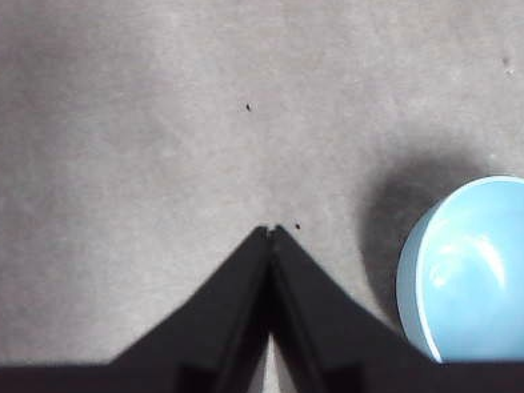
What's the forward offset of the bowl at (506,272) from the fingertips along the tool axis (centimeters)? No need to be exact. About 21 cm.
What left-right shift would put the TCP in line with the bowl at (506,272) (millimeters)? Right by 142 mm.
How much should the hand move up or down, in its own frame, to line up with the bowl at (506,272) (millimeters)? Down by 142 mm.
